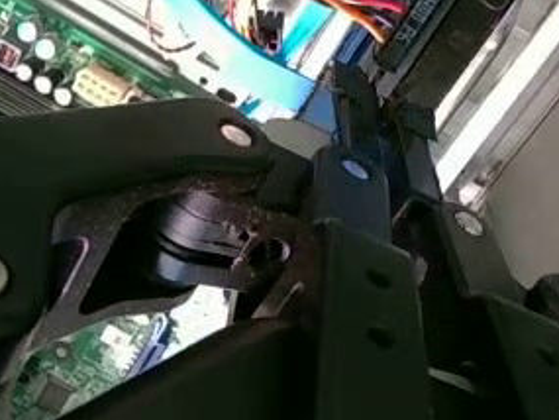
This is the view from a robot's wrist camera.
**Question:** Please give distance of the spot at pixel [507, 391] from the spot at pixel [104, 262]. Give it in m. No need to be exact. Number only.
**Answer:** 0.06

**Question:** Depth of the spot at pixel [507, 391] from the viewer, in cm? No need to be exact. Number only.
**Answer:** 9

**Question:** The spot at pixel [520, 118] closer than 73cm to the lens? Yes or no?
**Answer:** Yes

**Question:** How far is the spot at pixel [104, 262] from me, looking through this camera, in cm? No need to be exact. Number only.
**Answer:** 11

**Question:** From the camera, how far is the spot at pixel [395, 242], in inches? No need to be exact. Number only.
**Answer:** 5

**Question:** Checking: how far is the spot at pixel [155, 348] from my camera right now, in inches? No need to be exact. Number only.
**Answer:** 15

